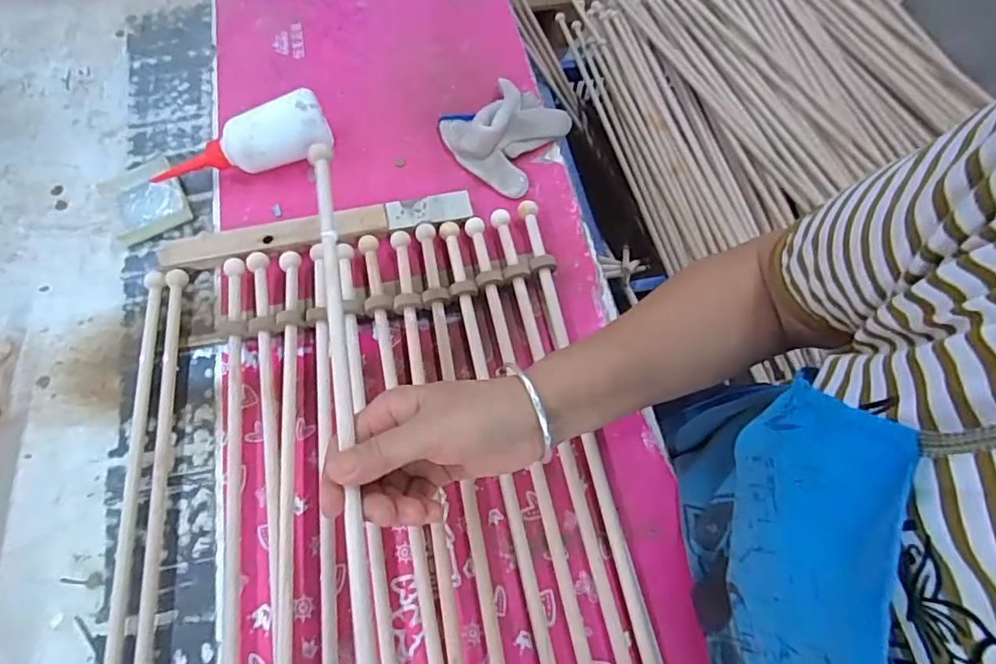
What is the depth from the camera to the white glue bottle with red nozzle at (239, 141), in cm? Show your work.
Edge pixels: (149, 179), (325, 117)
Actual size across the view ~ 18.4 cm
Apparent size = sqrt((325 - 149)**2 + (179 - 117)**2) = 187 px
Focal length ~ 550 px
Distance = focal length * actual size / apparent size = 550 * 18.4 / 187 = 54.1 cm
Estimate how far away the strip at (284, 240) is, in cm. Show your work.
Edge pixels: (158, 261), (386, 216)
Actual size across the view ~ 22.0 cm
Apparent size = sqrt((386 - 158)**2 + (261 - 216)**2) = 232 px
Distance = focal length * actual size / apparent size = 550 * 22.0 / 232 = 52.2 cm
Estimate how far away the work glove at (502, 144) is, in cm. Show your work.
Edge pixels: (438, 123), (529, 185)
Actual size across the view ~ 11.3 cm
Apparent size = sqrt((529 - 438)**2 + (185 - 123)**2) = 110 px
Distance = focal length * actual size / apparent size = 550 * 11.3 / 110 = 56.5 cm
